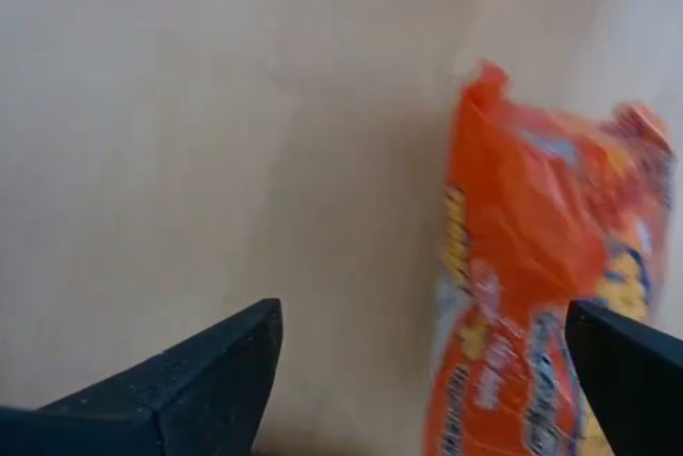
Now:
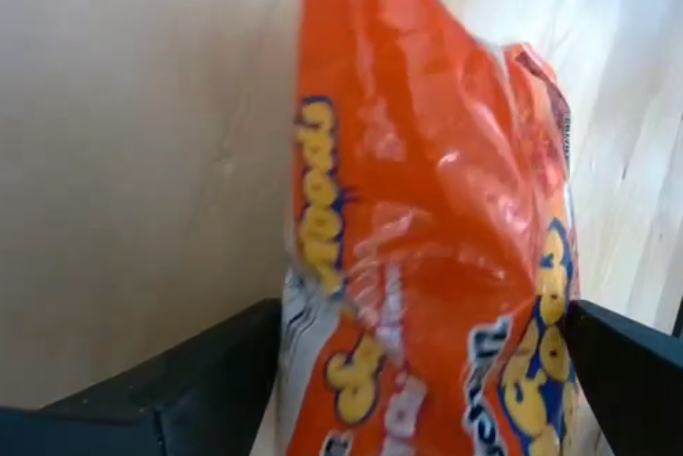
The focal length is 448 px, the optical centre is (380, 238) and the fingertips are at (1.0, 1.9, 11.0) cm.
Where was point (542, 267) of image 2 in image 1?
[607, 282]
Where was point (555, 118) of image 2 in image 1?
[645, 167]
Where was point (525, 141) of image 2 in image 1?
[590, 199]
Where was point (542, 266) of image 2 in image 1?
[608, 281]
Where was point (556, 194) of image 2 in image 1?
[631, 229]
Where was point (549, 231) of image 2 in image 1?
[616, 257]
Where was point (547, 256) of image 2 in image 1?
[614, 274]
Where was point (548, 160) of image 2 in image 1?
[624, 205]
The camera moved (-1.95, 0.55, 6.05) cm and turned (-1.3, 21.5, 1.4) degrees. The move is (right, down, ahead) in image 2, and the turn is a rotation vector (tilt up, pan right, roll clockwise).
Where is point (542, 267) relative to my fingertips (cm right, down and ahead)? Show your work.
Match in image 1: (607, 282)
Lens distortion: small
Without the rotation = (607, 282) rotated by (1.3, -21.5, -1.4) degrees = (423, 265)
Parallax in x = 423 − 542 = -119 px
Pixels from centre = 423 − 380 = 43 px
Depth = (focal length × move right − pixels from centre × move ahead) ÷ parallax = (448 × (-1.95) − 43 × 6.05) ÷ (-119) = (-873.6 − 260.15) ÷ (-119) = -1133.75 ÷ (-119) = 9.5 cm
Right of the camera = (x − centre x) × depth ÷ focal length = (542 − 380) × 9.5 ÷ 448 = 3.4 cm
Down from the camera = (y − centre y) × depth ÷ focal length = (267 − 238) × 9.5 ÷ 448 = 0.6 cm
Offset = (right, down, depth) − fingertips = (3.4, 0.6, 9.5) − (1.0, 1.9, 11.0) = (2.4, -1.3, -1.5) cm
Is that point where the fingertips would close? maybe
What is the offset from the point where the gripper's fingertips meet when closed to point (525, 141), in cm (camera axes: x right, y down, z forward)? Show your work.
Match in image 1: (590, 199)
Lens distortion: small
Without the rotation = (590, 199) rotated by (1.3, -21.5, -1.4) degrees = (408, 190)
Parallax in x = 408 − 525 = -117 px
Pixels from centre = 408 − 380 = 28 px
Depth = (focal length × move right − pixels from centre × move ahead) ÷ parallax = (448 × (-1.95) − 28 × 6.05) ÷ (-117) = (-873.6 − 169.4) ÷ (-117) = -1043 ÷ (-117) = 8.9 cm
Right of the camera = (x − centre x) × depth ÷ focal length = (525 − 380) × 8.9 ÷ 448 = 2.9 cm
Down from the camera = (y − centre y) × depth ÷ focal length = (141 − 238) × 8.9 ÷ 448 = -1.9 cm
Offset = (right, down, depth) − fingertips = (2.9, -1.9, 8.9) − (1.0, 1.9, 11.0) = (1.9, -3.8, -2.1) cm
Is that point where the fingertips would close? no
